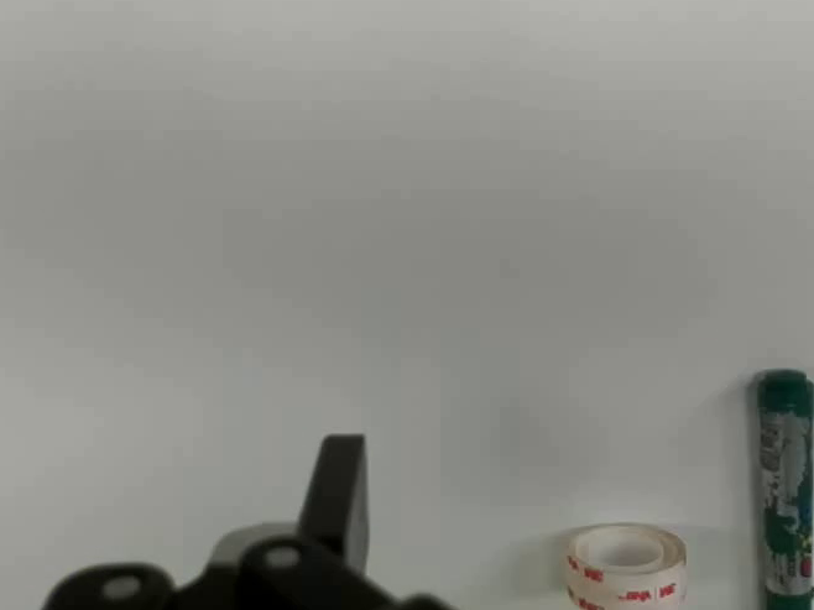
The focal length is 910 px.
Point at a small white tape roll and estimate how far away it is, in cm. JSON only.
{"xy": [626, 574], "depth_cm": 31.9}
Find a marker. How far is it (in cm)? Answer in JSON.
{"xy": [787, 506], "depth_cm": 33.5}
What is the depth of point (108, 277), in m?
0.332
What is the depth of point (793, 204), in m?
0.322
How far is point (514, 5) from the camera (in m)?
0.305
